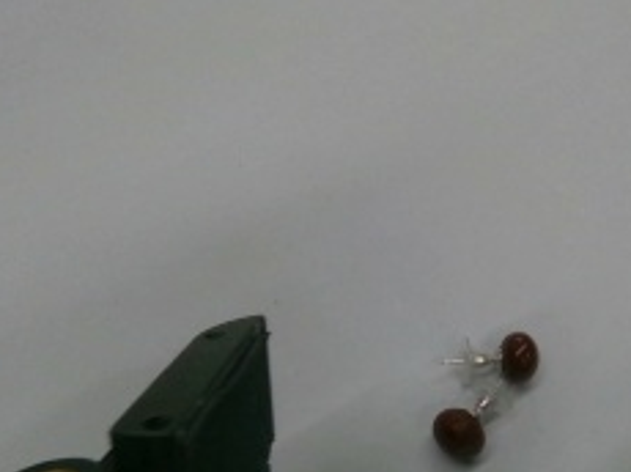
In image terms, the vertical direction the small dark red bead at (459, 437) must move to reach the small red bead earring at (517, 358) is up.
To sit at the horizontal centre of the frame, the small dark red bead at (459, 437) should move left.
